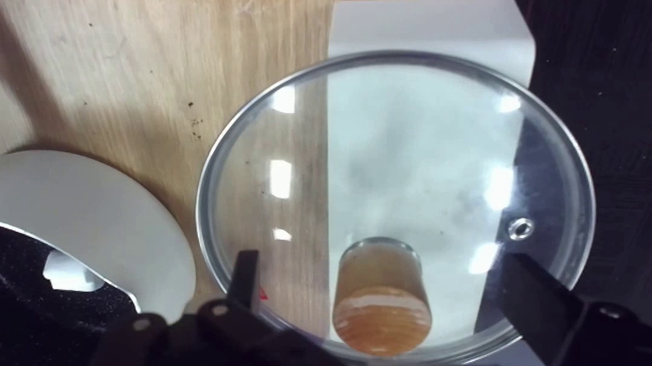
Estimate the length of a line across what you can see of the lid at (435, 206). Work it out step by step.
Actual size ≈ 16.3 cm
Edges: (198, 201), (594, 210)
Size in the image = √((594 − 198)² + (210 − 201)²) = 396 px
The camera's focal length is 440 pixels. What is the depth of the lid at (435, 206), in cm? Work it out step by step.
Depth = focal length × actual size ÷ size in the image = 440 × 16.3 ÷ 396 = 18.1 cm
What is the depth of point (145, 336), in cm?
10.1
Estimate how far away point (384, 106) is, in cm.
16.6
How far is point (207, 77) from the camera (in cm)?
24.6
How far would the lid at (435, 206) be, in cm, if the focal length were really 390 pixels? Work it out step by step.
Depth = focal length × actual size ÷ size in the image = 390 × 16.3 ÷ 396 = 16.1 cm
